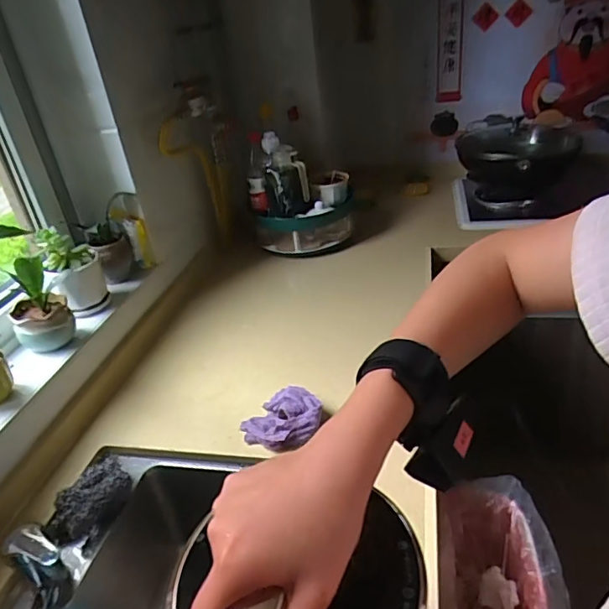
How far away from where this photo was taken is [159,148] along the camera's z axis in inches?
44.28

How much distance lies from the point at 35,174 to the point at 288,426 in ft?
2.304

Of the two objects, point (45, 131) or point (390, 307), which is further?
point (390, 307)

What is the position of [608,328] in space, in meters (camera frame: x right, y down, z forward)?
(0.167, 0.013, 0.274)

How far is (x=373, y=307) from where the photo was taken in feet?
4.386

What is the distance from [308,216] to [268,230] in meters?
0.116

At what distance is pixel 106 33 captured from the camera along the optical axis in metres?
1.228

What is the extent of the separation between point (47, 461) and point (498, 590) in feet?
2.320

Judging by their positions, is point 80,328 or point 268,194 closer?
point 80,328

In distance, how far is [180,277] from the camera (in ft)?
4.335

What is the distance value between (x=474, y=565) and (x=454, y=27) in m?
1.750

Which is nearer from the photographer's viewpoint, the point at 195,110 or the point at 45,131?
the point at 45,131

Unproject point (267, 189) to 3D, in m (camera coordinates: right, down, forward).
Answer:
(-0.095, -0.291, 1.271)

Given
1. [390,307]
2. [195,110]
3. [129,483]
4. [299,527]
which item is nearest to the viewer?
[299,527]

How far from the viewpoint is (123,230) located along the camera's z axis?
42.94 inches

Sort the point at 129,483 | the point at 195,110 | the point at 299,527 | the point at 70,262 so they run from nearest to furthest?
the point at 299,527 < the point at 129,483 < the point at 70,262 < the point at 195,110

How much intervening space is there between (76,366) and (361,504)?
32.26 inches

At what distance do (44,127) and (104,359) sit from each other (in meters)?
0.472

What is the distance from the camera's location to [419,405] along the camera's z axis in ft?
1.055

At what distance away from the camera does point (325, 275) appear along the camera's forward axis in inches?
52.63

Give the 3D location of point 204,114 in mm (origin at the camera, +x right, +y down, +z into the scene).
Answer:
(-244, -463, 1217)

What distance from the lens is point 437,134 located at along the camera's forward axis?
1913 millimetres

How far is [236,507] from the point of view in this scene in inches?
11.04
